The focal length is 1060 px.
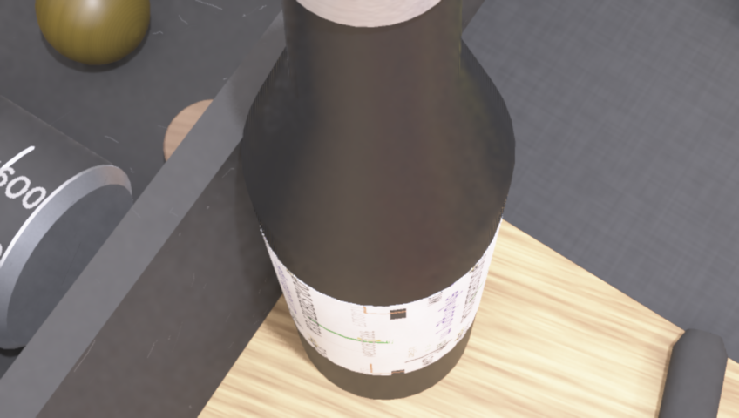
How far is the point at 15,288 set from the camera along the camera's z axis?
0.305 meters

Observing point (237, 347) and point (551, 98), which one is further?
point (551, 98)

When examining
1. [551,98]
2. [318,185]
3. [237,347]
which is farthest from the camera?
[551,98]

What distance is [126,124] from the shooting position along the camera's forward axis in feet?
1.261

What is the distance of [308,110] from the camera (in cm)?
19.1

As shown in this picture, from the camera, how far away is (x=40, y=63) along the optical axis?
1.294ft

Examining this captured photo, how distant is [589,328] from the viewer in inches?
14.07

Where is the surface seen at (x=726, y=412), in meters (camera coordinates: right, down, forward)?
(0.116, 0.066, 0.346)

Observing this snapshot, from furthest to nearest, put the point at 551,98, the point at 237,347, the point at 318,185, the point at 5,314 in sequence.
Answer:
the point at 551,98 > the point at 237,347 > the point at 5,314 > the point at 318,185

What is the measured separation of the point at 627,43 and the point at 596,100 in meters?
0.027

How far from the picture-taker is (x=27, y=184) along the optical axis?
307 millimetres

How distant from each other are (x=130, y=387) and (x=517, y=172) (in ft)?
0.540

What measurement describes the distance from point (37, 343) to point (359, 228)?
0.081 metres

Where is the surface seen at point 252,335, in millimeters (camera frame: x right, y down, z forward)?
(-39, 43, 357)

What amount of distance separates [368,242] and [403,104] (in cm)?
4.1

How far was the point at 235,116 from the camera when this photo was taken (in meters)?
0.255

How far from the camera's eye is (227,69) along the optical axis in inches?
15.42

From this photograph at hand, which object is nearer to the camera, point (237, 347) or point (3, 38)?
point (237, 347)

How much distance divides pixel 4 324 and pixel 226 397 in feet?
0.254

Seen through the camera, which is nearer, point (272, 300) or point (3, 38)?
point (272, 300)

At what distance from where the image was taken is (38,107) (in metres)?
0.388

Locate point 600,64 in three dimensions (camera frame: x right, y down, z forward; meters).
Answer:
(0.085, -0.054, 0.392)

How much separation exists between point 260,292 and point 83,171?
67 mm
